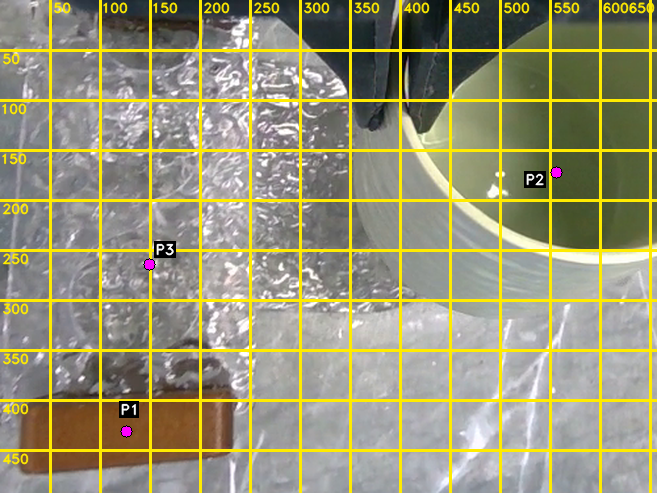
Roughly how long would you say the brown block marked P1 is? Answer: 5.9 cm, roughly.
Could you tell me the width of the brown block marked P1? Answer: It's about 2.0 cm across.
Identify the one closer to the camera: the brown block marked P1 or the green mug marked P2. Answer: The brown block, by the look of it.
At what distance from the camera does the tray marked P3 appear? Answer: I'd say 18.6 cm.
